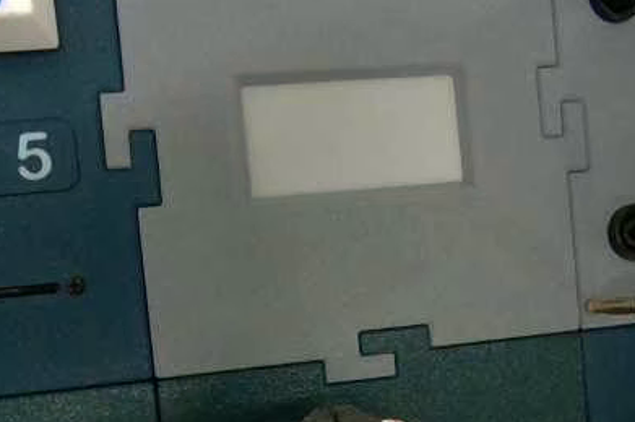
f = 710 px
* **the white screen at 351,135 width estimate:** 0.025 m.
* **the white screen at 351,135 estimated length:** 0.048 m.
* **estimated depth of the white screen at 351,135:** 0.157 m.
